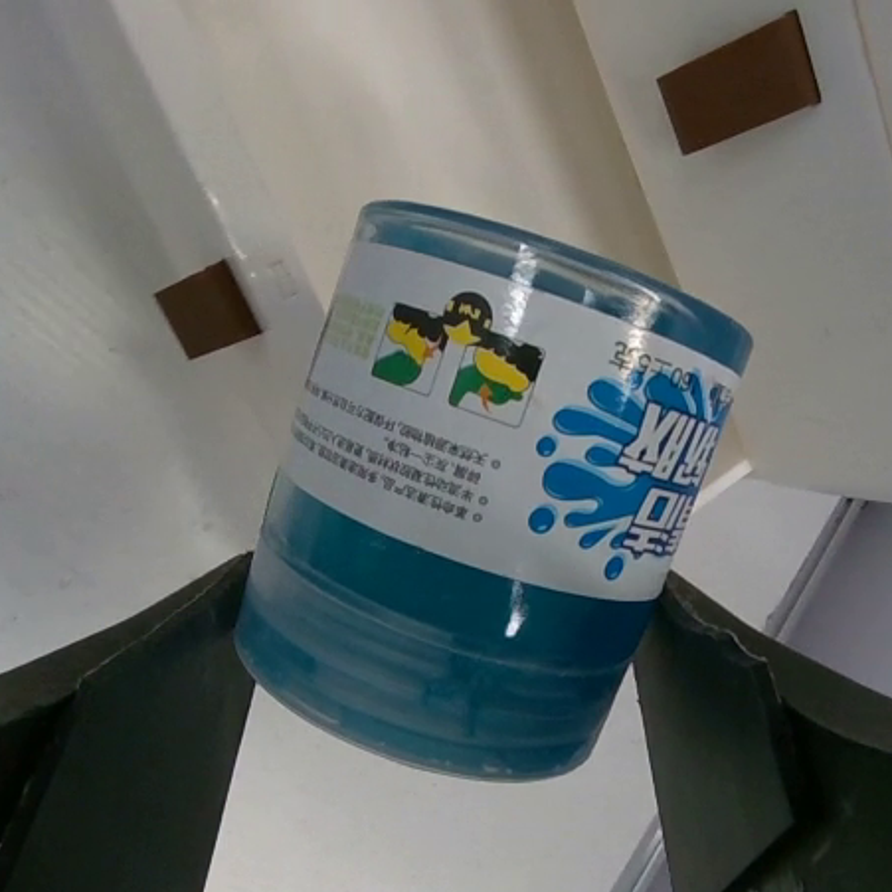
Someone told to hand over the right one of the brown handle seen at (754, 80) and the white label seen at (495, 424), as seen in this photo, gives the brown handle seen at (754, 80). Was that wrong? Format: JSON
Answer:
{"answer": "no"}
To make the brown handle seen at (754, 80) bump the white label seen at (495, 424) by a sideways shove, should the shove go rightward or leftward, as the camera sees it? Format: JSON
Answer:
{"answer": "leftward"}
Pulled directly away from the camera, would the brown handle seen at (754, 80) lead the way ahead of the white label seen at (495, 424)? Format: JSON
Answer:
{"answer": "yes"}
